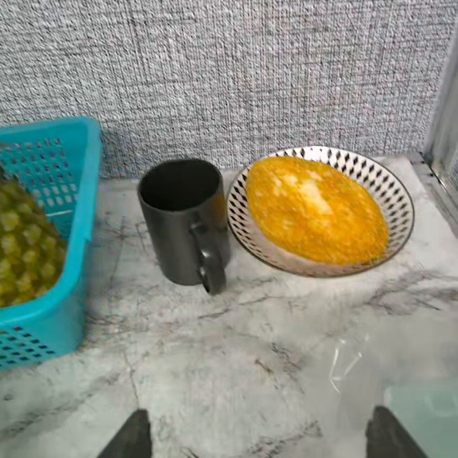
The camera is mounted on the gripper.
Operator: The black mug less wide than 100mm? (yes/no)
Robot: Yes.
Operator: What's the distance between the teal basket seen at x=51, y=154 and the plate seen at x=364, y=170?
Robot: 382mm.
